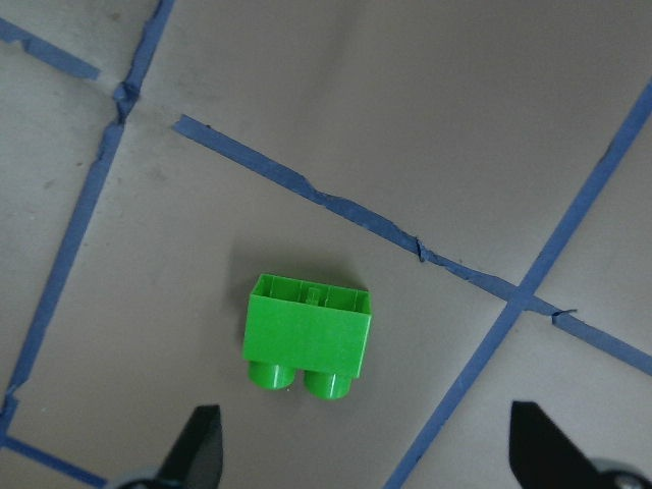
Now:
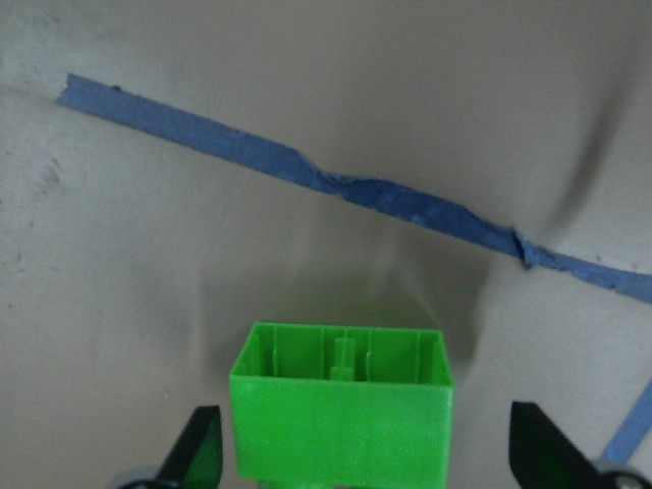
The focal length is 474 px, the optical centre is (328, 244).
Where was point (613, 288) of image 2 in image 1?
[467, 279]
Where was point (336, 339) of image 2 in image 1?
[309, 288]
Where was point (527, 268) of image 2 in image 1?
[421, 261]
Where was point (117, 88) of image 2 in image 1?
[209, 126]
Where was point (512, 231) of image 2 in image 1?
[416, 239]
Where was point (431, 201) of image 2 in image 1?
[374, 216]
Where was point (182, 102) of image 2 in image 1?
[244, 140]
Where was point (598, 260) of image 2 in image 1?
[460, 262]
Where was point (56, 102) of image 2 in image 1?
[170, 128]
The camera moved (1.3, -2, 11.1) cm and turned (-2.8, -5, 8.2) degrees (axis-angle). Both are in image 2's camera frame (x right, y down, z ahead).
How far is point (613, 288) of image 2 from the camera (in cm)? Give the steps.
Same point in image 1: (467, 279)
Lens distortion: small
Without the rotation = (467, 279) rotated by (2.8, 5, -8.2) degrees = (515, 233)
Disparity in x = 515 - 613 = -98 px
Pixels from centre = 515 - 328 = 187 px
Depth = (focal length · move right - pixels from centre · move ahead) / disparity = (474 · 1.3 - 187 · 11.1) / (-98) = (616.2 - 2075.7) / (-98) = -1459.5 / (-98) = 14.9 cm
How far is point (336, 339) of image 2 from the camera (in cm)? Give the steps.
Same point in image 1: (309, 288)
Lens distortion: small
Without the rotation = (309, 288) rotated by (2.8, 5, -8.2) degrees = (355, 264)
Disparity in y = 264 - 339 = -75 px
Pixels from centre = 264 - 244 = 20 px
Depth = (focal length · move down - pixels from centre · move ahead) / disparity = (474 · (-2) - 20 · 11.1) / (-75) = (-948 - 222) / (-75) = -1170 / (-75) = 15.6 cm
